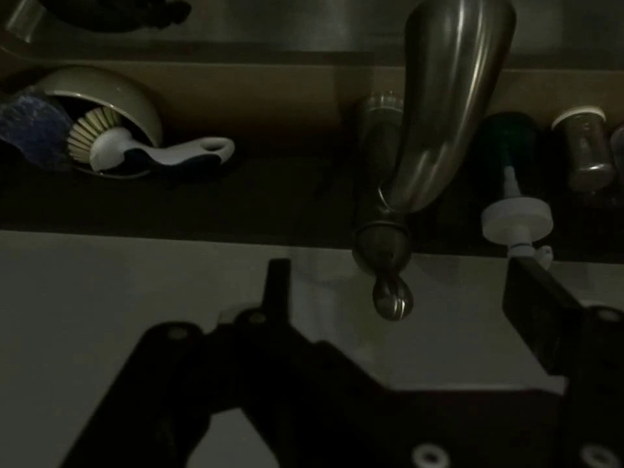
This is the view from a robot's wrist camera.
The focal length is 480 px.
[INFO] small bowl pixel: (114, 92)
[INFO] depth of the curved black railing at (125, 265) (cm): not in view
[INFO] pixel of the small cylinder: (591, 156)
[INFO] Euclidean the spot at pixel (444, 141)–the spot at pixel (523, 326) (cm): 10.6
